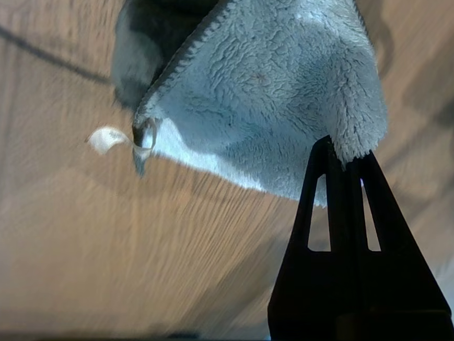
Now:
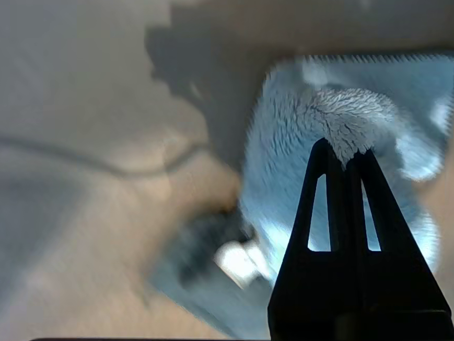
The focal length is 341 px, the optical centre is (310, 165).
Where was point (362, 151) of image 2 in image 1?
on the gripper
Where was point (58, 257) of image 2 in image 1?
[2, 77]
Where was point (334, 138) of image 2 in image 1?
moved
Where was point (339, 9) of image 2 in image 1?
out of view
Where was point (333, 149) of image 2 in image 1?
on the gripper
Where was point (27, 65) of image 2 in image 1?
out of view
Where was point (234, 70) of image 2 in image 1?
out of view
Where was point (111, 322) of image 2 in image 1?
[83, 161]
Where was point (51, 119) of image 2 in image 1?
out of view
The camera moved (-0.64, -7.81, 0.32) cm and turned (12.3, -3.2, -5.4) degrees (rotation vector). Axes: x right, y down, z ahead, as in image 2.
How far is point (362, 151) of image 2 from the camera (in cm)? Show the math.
In image 1: it moves with the camera, so can't triangulate
Depth ≈ 12.4 cm
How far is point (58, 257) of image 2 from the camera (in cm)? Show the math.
In image 1: (2, 77)
Lens distortion: small
With the camera's turn undone = (2, 77) rotated by (-12.3, 3.2, 5.4) degrees = (51, 129)
Disparity in y = 129 - 257 = -128 px
Pixels from centre = 129 - 165 = -36 px
Depth = (focal length × move down - pixels from centre × move ahead) / disparity = (341 × (-7.81) - (-36) × 0.32) / (-128) = (-2663.21 - (-11.52)) / (-128) = -2651.69 / (-128) = 20.7 cm
